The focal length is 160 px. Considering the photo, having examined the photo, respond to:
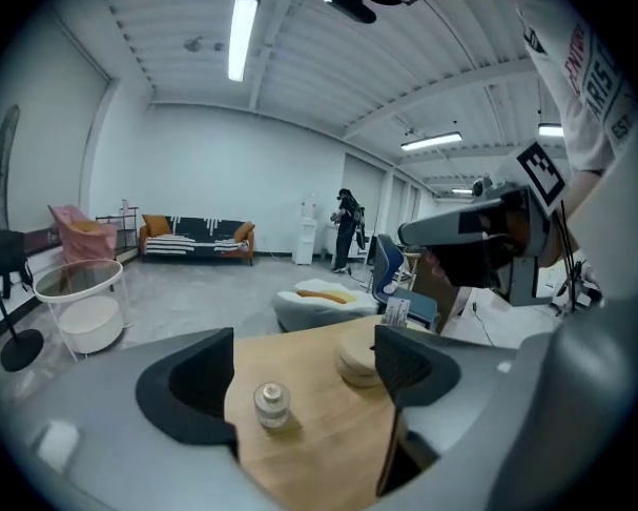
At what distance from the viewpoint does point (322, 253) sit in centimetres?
368.1

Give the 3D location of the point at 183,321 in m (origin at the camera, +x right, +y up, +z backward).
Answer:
(-1.032, -0.512, -0.933)

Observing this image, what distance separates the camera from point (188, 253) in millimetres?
1838

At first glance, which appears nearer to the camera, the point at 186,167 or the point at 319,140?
the point at 186,167

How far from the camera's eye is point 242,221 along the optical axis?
2738 millimetres

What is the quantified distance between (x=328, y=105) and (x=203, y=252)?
318.1 cm

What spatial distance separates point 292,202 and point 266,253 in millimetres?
1180

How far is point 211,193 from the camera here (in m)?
2.353

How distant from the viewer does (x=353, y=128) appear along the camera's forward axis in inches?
103.46

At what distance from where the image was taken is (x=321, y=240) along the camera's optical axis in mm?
3619

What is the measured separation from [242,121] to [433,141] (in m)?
3.465

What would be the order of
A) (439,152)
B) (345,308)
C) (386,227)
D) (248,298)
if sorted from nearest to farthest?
(345,308), (248,298), (439,152), (386,227)

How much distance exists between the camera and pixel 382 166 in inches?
155.71

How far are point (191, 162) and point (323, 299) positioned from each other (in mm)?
3087

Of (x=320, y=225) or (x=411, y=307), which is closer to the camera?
(x=411, y=307)

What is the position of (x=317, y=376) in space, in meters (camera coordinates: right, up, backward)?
(0.000, -0.325, -0.365)

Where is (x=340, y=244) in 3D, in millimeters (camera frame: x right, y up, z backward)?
(382, 201, -2863)

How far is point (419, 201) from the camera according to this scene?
5.024 metres

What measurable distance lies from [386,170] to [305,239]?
3360 mm

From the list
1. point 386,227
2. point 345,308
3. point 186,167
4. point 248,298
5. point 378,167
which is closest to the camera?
point 345,308

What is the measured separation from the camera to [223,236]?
8.083 feet

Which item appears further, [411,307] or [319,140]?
[319,140]

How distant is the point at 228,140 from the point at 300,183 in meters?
1.596
